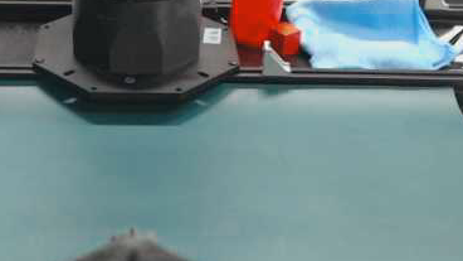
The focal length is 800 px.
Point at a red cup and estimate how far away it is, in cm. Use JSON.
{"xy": [256, 5], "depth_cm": 78.7}
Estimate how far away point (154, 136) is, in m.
0.70
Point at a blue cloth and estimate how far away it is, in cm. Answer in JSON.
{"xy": [370, 28], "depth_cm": 83.7}
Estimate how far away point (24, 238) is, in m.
0.58
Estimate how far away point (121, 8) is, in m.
0.68
